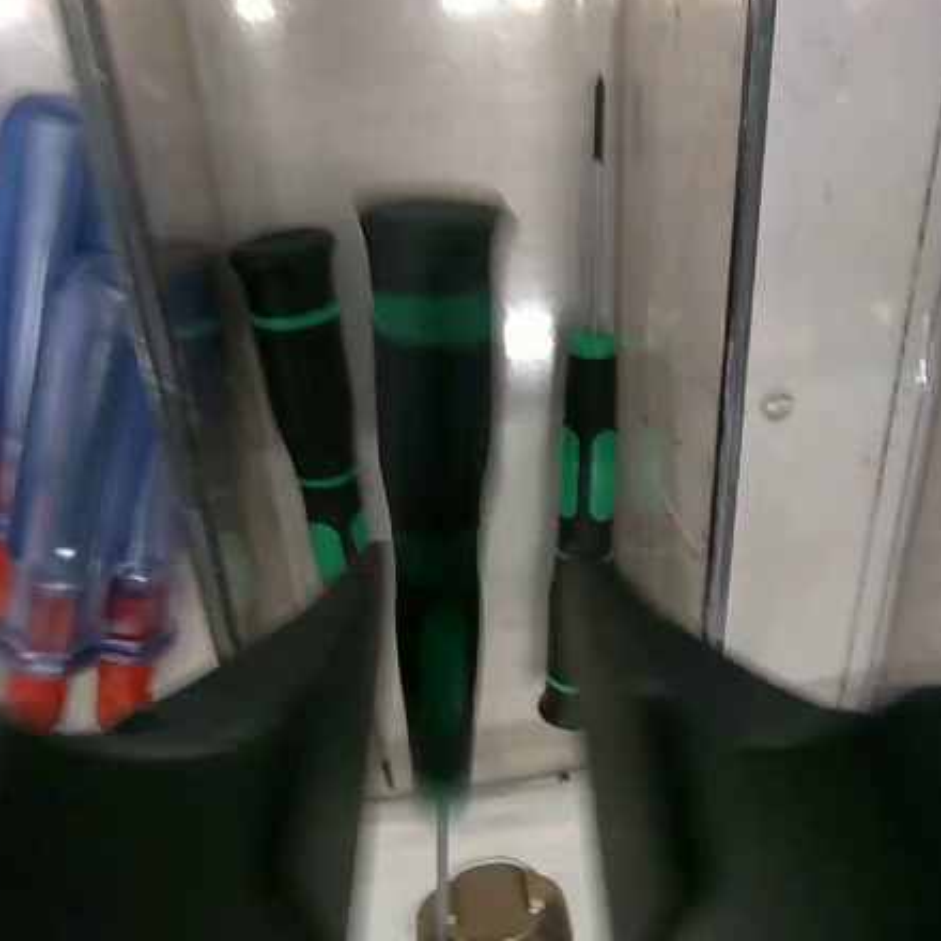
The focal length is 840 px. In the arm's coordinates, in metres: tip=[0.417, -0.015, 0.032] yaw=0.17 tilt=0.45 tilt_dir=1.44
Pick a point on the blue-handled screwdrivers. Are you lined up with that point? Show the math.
Blue-handled screwdrivers: at (50, 409)
Going straight down, the gripper lands at: (468, 536)
Gap right in the picture ~ -0.070 m
Gap up in the picture ~ 0.029 m
Picture right, in the arm's axes = (cos(yaw), sin(yaw)) = (cos(0.17), sin(0.17)) = (0.986, 0.169)
Picture up, in the arm's axes = (-sin(yaw), cos(yaw)) = (-0.169, 0.986)
Move = gap right * picture right + gap up * picture up = -0.070 * (0.986, 0.169) + 0.029 * (-0.169, 0.986) = (-0.074, 0.017) m
New position = tip + move = (0.417, -0.015) + (-0.074, 0.017) = (0.343, 0.002) m
Length of the move = sqrt((-0.074)**2 + 0.017**2) = 0.076 m
Lined up (within 0.02 m)? 0.076 >= 0.02, so no
